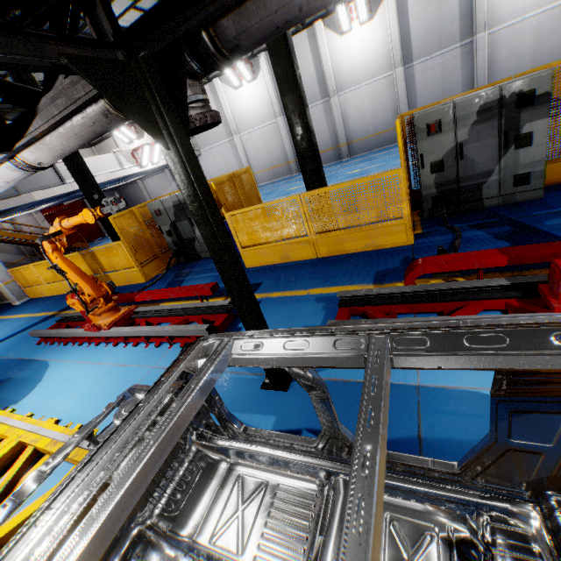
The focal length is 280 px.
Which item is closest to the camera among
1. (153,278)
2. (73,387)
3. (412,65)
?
(73,387)

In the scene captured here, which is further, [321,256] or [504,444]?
[321,256]

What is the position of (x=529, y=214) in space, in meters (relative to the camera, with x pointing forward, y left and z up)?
(5.15, -4.56, 1.22)

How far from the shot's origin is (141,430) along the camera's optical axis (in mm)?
1649

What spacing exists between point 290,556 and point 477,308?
3.08 m

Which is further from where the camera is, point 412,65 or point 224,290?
point 412,65

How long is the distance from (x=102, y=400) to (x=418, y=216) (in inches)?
291

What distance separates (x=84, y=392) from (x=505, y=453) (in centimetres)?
560

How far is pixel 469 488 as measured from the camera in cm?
163

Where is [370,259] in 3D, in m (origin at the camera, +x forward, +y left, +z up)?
(5.61, -1.80, 0.43)

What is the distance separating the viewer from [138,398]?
2.38m

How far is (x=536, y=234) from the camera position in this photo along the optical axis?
4.52m

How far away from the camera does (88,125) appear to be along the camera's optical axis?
9.39ft

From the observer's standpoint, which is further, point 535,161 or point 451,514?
point 535,161

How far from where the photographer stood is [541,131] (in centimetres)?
504

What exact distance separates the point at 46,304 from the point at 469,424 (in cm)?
1378

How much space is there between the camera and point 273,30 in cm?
200

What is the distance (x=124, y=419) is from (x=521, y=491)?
2022 mm

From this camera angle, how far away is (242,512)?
6.70 ft

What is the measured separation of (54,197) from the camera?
17.0 m

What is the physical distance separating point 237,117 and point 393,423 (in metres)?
23.7

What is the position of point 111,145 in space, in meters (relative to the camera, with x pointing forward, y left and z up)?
(27.09, 16.30, 13.08)

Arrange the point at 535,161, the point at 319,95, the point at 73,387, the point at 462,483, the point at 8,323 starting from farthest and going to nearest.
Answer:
the point at 319,95, the point at 8,323, the point at 535,161, the point at 73,387, the point at 462,483
